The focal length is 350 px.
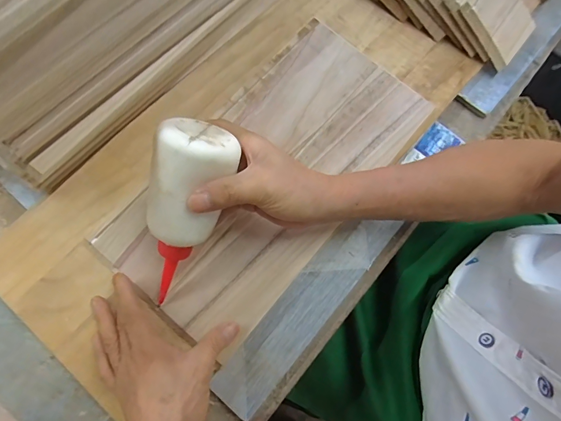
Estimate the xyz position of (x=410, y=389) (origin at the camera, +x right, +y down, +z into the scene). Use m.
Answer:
(0.135, 0.185, 0.360)

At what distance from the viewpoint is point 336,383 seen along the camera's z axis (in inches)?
16.56

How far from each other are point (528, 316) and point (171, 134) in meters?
0.278

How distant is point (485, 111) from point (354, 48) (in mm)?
185

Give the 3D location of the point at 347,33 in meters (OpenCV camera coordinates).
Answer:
(0.087, -0.230, 0.453)

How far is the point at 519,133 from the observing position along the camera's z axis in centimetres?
116.0

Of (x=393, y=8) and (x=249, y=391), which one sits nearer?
(x=249, y=391)

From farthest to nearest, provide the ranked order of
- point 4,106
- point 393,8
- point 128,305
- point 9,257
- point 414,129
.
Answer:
point 393,8 → point 414,129 → point 9,257 → point 128,305 → point 4,106

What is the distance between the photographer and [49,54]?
0.875 ft

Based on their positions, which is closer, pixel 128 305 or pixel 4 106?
pixel 4 106

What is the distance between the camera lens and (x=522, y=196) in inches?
12.17

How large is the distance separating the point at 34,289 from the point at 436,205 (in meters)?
0.396

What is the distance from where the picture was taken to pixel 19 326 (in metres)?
0.344

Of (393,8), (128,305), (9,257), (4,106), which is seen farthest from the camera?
(393,8)

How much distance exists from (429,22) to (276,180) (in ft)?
1.122

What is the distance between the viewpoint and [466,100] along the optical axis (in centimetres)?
44.7

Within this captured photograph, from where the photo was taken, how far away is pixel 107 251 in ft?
1.151

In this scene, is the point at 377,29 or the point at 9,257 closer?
the point at 9,257

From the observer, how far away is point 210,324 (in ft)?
1.105

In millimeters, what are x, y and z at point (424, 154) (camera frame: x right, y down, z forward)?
(174, -67, 420)

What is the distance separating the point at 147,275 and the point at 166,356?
8.8cm

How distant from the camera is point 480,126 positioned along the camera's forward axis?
445mm

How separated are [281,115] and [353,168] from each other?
103 millimetres
